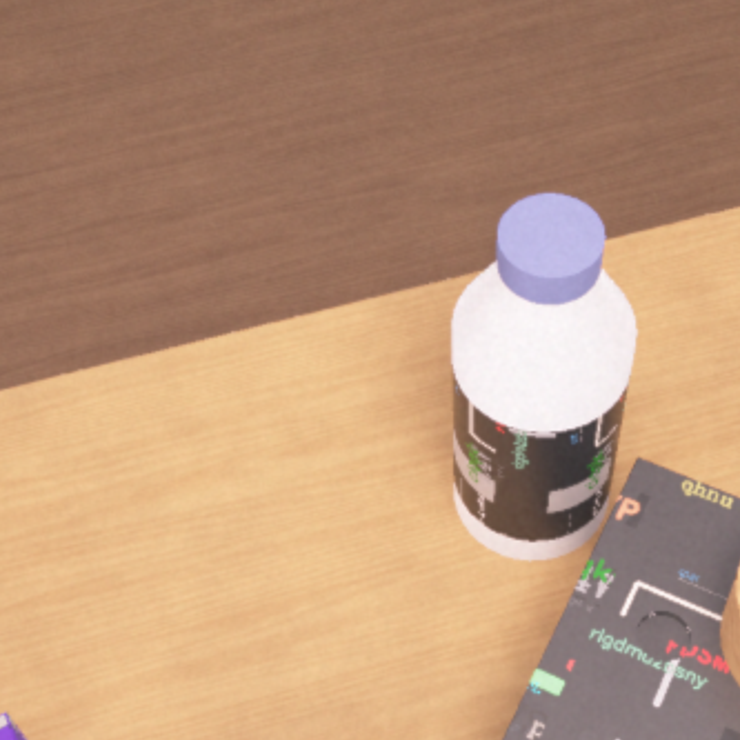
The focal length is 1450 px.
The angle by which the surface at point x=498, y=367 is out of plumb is 27°.
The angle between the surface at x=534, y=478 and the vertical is 0°.
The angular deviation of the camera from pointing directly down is 33°.
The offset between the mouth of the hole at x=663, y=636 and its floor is 0.3 centimetres.
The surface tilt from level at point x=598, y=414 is 90°.
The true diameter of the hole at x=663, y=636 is 1.7 centimetres.
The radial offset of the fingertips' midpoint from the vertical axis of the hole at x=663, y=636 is 15.7 centimetres.
